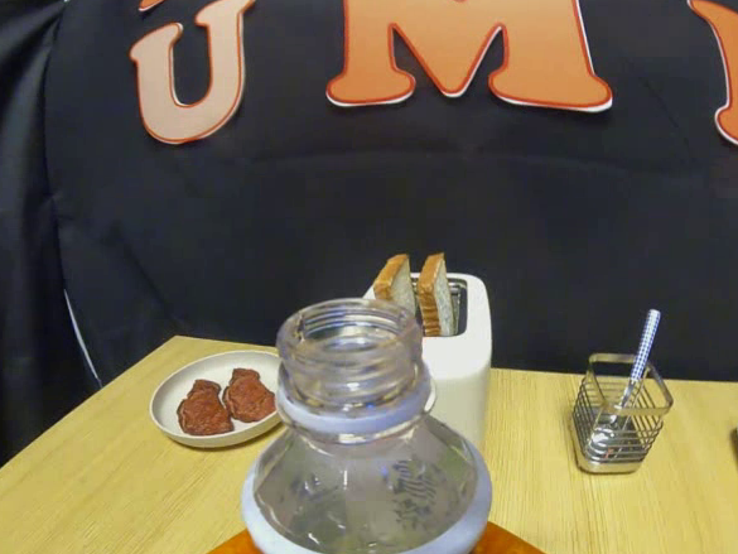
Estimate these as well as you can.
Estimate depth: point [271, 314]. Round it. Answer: 69 cm
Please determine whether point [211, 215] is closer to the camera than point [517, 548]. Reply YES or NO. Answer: NO
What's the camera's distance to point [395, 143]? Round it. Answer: 50 cm
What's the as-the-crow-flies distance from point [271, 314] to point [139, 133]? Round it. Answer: 50 cm
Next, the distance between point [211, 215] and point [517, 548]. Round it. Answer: 69 cm
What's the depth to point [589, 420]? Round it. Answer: 33 cm
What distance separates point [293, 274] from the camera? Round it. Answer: 64 cm
